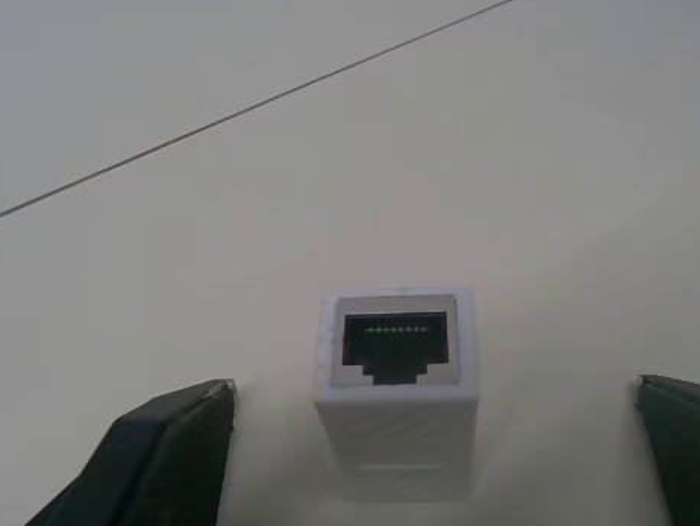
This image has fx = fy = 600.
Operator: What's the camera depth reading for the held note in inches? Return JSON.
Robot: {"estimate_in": null}
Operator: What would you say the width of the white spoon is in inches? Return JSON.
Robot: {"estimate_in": null}
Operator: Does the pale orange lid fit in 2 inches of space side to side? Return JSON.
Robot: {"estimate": null}
